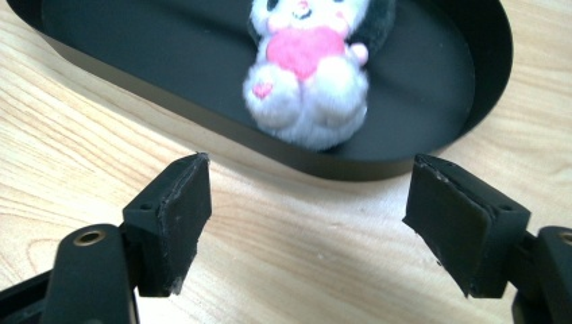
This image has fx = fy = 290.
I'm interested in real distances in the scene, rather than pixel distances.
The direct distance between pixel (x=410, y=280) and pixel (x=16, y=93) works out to 242 millimeters.
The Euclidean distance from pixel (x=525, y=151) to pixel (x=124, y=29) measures 248 millimeters.
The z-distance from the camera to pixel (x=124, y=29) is 189 millimeters.
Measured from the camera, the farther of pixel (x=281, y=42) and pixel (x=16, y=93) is pixel (x=16, y=93).
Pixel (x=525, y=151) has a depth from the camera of 155 millimeters.
